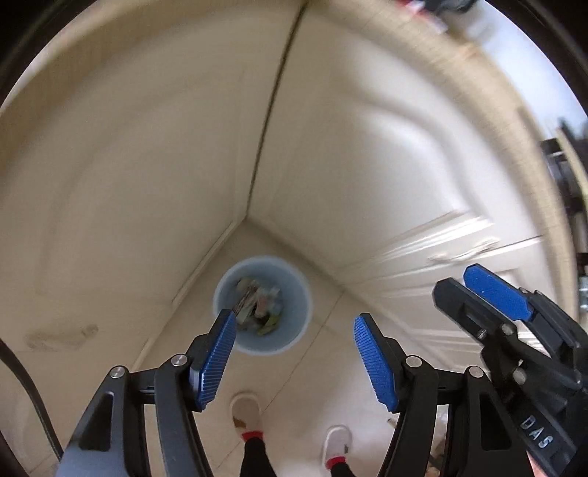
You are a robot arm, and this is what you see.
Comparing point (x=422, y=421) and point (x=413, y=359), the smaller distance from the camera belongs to point (x=422, y=421).
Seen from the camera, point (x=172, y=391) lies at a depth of 54 millimetres.
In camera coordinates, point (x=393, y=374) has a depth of 68 millimetres.
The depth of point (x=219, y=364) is 83 millimetres.
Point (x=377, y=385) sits 77 millimetres from the camera.
